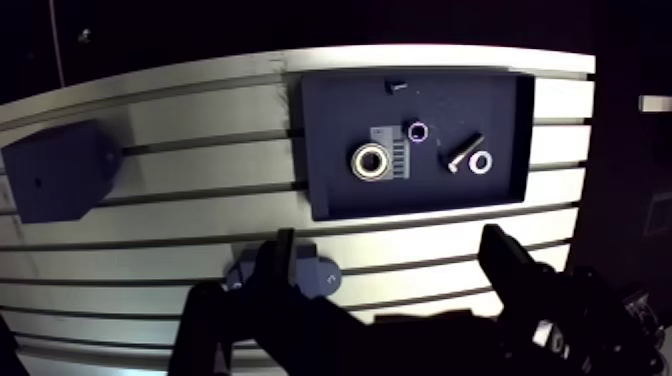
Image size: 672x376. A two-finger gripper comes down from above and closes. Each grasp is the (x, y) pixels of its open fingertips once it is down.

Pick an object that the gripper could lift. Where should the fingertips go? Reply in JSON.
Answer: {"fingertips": [[421, 216], [422, 192]]}

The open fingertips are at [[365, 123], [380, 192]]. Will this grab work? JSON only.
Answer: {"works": true}

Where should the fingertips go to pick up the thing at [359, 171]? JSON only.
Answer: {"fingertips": [[343, 176], [396, 143]]}

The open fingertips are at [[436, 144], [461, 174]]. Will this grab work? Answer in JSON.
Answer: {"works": true}

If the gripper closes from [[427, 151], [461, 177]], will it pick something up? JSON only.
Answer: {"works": true}

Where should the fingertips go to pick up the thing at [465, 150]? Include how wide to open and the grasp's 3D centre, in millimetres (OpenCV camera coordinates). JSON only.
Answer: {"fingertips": [[446, 134], [467, 174]], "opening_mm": 47, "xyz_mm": [126, -34, 340]}

